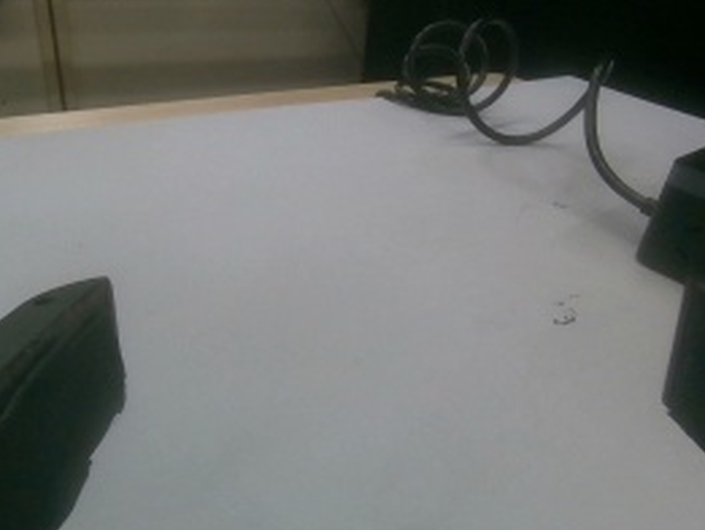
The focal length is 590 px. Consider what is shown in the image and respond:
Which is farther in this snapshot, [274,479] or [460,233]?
[460,233]

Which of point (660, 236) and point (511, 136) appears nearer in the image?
point (660, 236)

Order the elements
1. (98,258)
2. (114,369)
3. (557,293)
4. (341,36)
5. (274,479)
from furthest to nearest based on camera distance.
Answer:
(341,36)
(557,293)
(98,258)
(274,479)
(114,369)

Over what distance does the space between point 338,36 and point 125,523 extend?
174.1 centimetres

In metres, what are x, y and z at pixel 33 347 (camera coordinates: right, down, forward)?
(-0.038, 0.010, 0.067)

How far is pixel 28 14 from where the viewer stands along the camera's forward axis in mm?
1225

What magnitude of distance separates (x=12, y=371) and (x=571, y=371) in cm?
21.5

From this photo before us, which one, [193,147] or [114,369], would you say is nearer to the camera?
[114,369]

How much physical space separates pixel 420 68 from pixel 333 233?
282 mm

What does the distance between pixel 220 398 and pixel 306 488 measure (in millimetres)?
46

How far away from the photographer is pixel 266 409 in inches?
7.78

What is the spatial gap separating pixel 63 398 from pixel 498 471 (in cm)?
15.1

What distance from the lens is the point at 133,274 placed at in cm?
25.4

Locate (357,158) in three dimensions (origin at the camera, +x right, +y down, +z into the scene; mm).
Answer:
(3, -73, 399)

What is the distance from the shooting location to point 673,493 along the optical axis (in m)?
0.190

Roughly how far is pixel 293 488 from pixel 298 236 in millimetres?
150

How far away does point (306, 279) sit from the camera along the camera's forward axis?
0.874 ft

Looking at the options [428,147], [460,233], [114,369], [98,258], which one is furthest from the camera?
[428,147]

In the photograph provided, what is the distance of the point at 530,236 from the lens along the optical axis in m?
0.331

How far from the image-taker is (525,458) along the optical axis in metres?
0.194

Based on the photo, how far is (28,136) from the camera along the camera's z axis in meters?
0.366

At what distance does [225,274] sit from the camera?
0.262m

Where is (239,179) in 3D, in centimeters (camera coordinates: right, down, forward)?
(-6.8, -5.1, 34.9)
